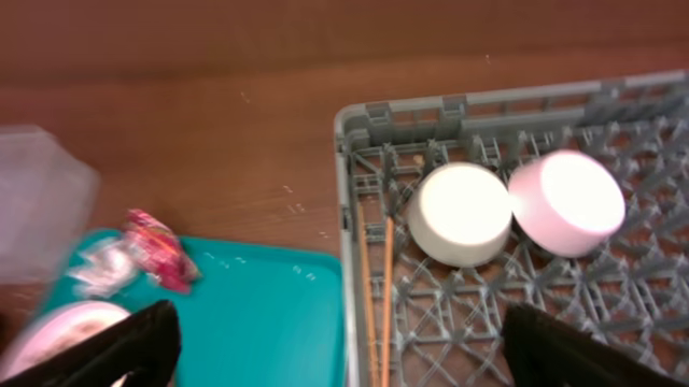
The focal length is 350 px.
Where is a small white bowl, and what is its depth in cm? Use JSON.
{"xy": [460, 213], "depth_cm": 37.1}
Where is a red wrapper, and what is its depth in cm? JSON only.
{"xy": [152, 242], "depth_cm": 46.7}
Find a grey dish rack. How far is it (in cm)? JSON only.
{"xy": [616, 291], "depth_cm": 39.4}
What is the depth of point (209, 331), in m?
0.434
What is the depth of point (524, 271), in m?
0.418
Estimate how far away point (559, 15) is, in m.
0.536
